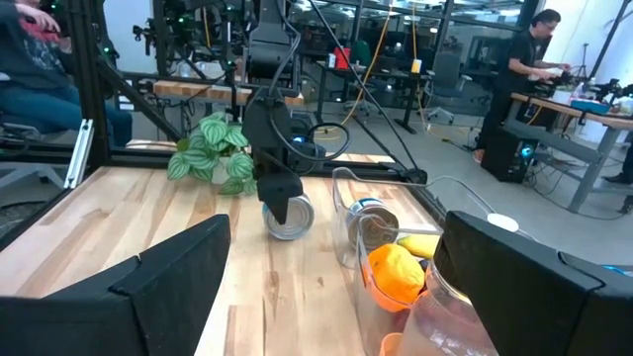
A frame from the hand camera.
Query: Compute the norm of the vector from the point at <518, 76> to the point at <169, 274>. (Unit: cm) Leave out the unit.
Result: 389.7
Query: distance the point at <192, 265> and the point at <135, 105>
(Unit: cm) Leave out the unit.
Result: 77.0
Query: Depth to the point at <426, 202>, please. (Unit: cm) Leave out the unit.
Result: 70.7
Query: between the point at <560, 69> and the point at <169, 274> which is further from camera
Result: point at <560, 69>
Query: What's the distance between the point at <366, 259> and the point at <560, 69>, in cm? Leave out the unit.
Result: 366.3
